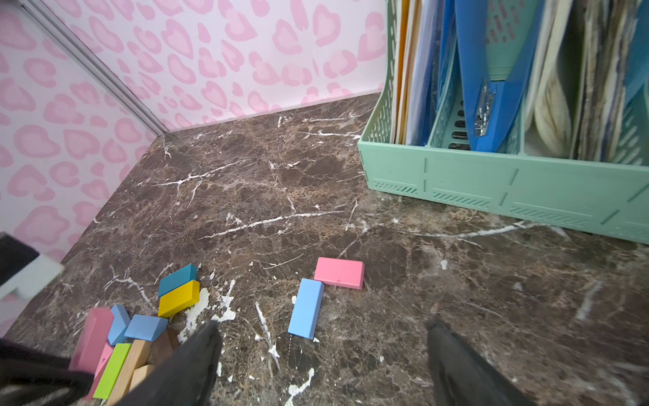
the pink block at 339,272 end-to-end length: 61 millimetres
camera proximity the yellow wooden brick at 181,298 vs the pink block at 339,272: the pink block
